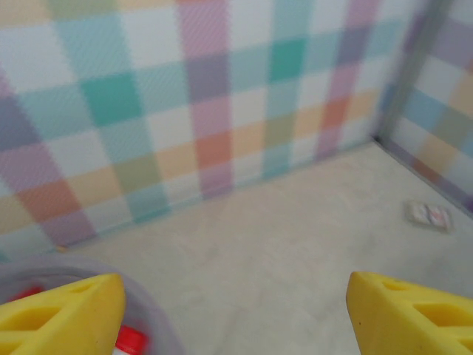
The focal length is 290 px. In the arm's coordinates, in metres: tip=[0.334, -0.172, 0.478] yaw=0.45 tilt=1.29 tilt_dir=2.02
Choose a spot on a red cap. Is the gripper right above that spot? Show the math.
Red cap: pixel (131, 340)
Going straight down, the gripper lands: below the image
Offset right in the image ≈ -0.088 m
Offset up in the image ≈ 0.046 m
Image right, in the arm's axes = (cos(yaw), sin(yaw)) = (cos(0.45), sin(0.45)) = (0.900, 0.435)
Image up, in the arm's axes = (-sin(yaw), cos(yaw)) = (-0.435, 0.900)
Move = offset right × image right + offset up × image up = -0.088 × (0.900, 0.435) + 0.046 × (-0.435, 0.900) = (-0.099, 0.003) m
New position = tip + move = (0.334, -0.172) + (-0.099, 0.003) = (0.235, -0.169) m
Length of the move = √((-0.099)² + 0.003²) = 0.099 m
Lined up (within 0.02 m)? 0.099 ≥ 0.02, so no
